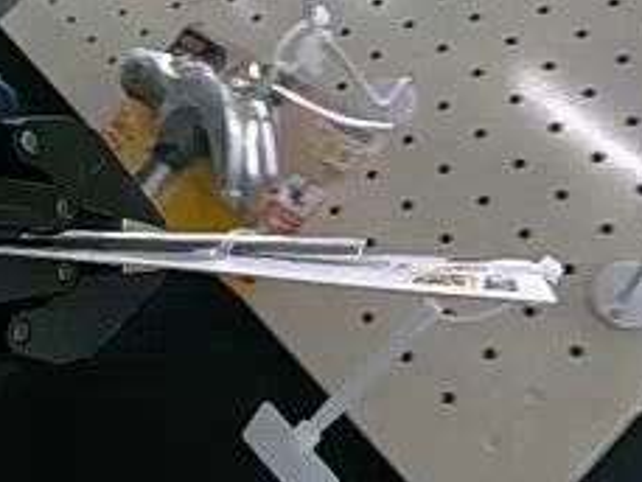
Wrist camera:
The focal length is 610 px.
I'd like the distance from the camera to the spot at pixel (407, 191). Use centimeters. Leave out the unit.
33.3

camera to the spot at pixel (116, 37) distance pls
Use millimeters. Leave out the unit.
442

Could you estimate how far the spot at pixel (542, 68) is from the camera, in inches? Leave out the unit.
13.1

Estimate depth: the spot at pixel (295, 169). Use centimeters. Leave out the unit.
26.0

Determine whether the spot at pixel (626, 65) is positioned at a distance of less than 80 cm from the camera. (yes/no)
Yes

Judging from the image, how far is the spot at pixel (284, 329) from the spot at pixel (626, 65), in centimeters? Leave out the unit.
23.8

